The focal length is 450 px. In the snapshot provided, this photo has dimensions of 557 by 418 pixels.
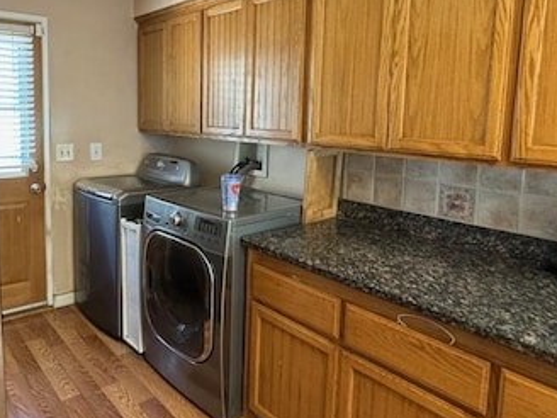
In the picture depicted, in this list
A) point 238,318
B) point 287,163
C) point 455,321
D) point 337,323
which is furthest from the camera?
point 287,163

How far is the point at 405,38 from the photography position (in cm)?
170

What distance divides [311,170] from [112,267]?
1.36 m

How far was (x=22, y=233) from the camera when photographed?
9.12 ft

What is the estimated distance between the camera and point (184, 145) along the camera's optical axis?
10.5 feet

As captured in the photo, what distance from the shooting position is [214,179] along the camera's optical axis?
3002mm

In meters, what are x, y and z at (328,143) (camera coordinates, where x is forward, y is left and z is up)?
(1.98, -0.19, 0.29)

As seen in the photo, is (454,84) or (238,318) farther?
(238,318)

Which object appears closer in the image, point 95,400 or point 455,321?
point 455,321

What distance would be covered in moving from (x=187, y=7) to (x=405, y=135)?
158cm

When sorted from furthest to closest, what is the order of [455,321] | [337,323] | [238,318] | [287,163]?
[287,163]
[238,318]
[337,323]
[455,321]

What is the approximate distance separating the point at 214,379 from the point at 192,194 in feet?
3.09

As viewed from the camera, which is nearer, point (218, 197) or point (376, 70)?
point (376, 70)

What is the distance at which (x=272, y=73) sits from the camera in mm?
2142

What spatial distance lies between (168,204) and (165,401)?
3.22 feet

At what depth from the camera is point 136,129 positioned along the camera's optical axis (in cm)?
320

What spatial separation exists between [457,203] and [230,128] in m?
1.13

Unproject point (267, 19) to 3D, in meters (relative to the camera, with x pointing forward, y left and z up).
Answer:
(2.12, 0.07, 0.93)

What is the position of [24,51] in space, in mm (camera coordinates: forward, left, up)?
(2536, 1648, 1019)

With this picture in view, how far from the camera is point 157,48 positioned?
2.85m

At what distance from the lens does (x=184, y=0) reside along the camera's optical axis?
2.54m

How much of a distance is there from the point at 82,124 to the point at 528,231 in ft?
8.43

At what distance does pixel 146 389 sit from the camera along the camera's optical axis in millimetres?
2361
